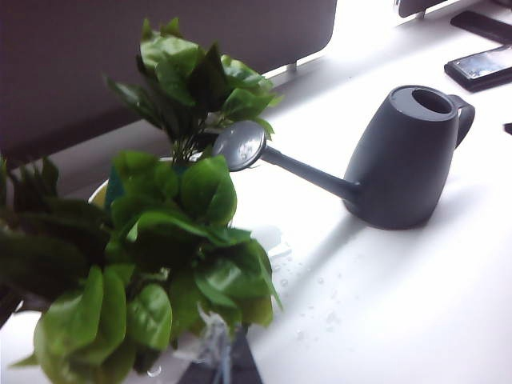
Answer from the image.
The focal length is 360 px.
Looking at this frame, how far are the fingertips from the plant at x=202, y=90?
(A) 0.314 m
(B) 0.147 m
(A)
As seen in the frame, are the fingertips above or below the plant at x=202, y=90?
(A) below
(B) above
(A)
